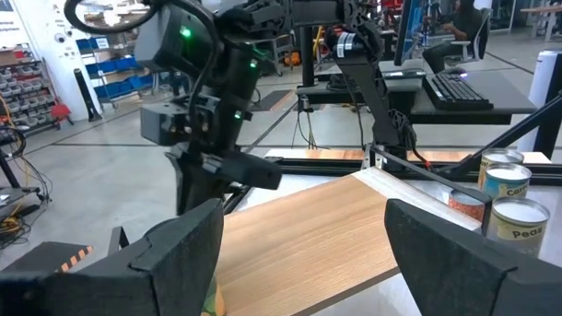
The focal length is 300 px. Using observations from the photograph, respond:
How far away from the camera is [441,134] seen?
2949 millimetres

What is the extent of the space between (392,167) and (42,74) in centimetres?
630.7

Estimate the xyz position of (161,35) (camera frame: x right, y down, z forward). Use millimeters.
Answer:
(-107, -110, 265)

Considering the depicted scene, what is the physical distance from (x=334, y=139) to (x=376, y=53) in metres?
2.770

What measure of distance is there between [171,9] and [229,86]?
8.9 cm

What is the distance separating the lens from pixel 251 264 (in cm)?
33.3

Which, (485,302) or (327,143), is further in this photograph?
(327,143)

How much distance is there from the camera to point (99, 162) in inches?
140.32

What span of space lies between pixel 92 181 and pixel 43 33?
3529 millimetres

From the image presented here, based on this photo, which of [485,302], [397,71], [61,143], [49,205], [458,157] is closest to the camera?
[485,302]

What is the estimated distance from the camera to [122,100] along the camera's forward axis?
6.005 m

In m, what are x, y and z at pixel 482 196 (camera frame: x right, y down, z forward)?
(0.229, 0.044, 0.338)

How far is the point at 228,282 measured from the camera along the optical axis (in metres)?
0.313

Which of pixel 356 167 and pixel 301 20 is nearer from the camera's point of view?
pixel 301 20

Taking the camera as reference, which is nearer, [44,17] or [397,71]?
[397,71]

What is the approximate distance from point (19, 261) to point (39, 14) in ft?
15.354

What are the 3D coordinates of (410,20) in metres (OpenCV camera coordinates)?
(0.436, -0.463, 1.005)

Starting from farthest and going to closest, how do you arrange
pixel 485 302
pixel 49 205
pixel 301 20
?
pixel 49 205 → pixel 301 20 → pixel 485 302

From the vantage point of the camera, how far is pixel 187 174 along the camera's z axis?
0.331 metres

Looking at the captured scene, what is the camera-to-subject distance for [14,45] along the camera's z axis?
15.476ft

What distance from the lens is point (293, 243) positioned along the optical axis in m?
0.356

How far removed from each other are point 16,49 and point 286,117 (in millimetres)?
4537

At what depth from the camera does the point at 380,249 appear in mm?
328
